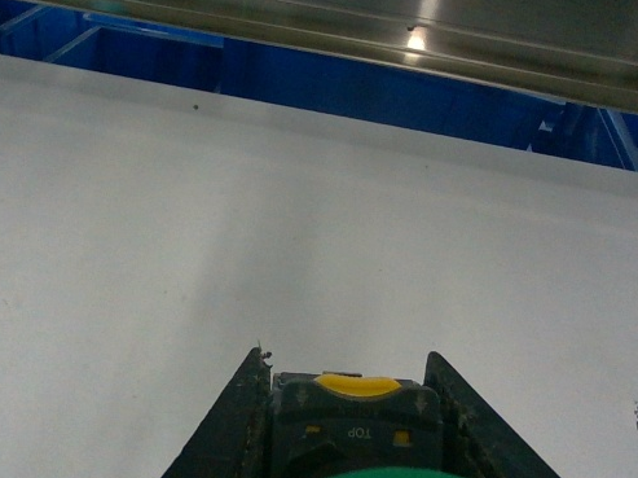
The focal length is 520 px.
Measure how much further back the point at [548, 425] is relative to the point at [397, 455].
22.9 cm
please estimate depth for the point at [140, 226]
35.9 cm
Is the point at [241, 468] more distant from the camera than 10 cm?
no
I want to know how far the point at [203, 211] is from the camera.
37.5 cm
Taking 85 cm as the threshold, is the point at [452, 179] beyond it from the camera?
no
